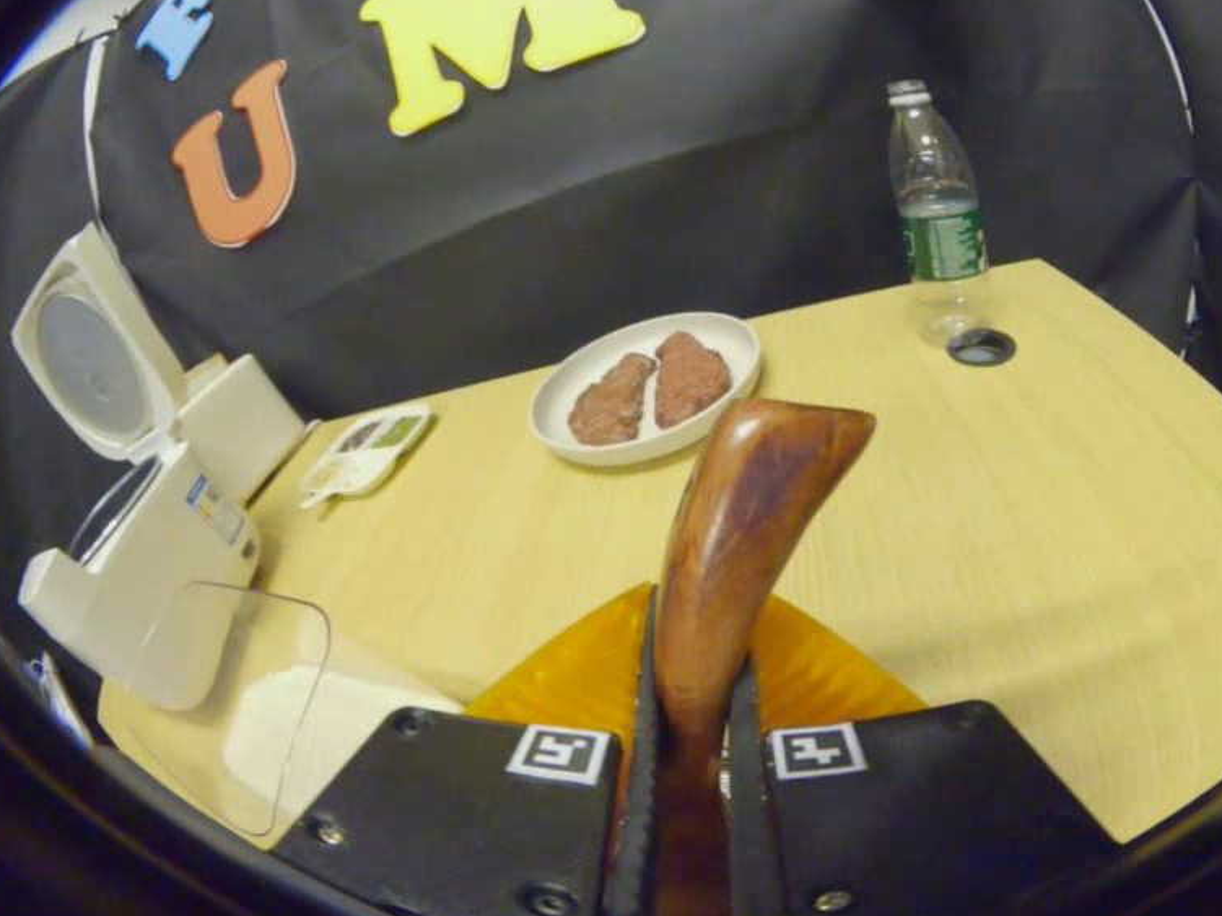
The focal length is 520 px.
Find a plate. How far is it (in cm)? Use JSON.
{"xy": [721, 334], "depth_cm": 47.5}
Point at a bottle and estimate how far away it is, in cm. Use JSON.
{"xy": [931, 166], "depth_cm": 31.4}
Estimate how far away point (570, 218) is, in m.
0.588
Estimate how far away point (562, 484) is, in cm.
36.9
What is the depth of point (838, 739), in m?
0.063
